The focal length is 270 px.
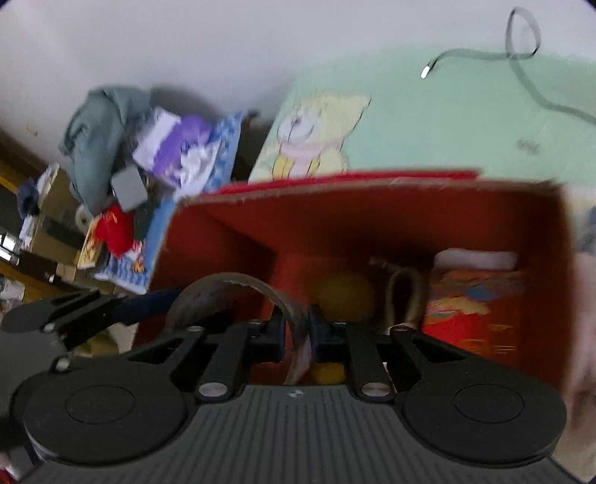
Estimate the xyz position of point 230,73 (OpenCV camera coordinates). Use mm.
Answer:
(-136, -346, 482)

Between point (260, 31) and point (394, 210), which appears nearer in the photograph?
point (394, 210)

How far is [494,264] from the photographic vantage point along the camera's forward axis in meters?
0.16

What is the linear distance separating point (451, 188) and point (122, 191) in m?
0.53

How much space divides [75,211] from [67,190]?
9.5 cm

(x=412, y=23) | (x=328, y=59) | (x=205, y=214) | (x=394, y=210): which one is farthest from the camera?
(x=328, y=59)

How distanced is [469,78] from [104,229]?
0.75 metres

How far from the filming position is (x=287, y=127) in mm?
408

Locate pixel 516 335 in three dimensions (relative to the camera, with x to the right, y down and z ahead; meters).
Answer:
(0.143, 0.061, 0.130)

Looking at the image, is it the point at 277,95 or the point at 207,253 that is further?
the point at 277,95

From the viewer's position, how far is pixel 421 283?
183 millimetres

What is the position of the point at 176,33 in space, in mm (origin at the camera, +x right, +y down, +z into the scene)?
(-237, -411, 392)

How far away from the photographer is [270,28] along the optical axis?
1.219ft

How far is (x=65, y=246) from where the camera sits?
749 mm

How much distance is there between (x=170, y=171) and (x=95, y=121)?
0.20 metres

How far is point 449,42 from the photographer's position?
309mm

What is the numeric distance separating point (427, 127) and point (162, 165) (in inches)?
17.88

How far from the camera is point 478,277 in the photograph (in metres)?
0.16

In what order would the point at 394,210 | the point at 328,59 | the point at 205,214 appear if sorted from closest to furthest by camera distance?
1. the point at 394,210
2. the point at 205,214
3. the point at 328,59

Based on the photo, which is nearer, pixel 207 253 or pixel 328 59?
pixel 207 253

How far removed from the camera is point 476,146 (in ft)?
0.80

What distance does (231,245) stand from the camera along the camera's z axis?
0.884 ft

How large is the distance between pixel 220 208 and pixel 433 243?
16.4cm
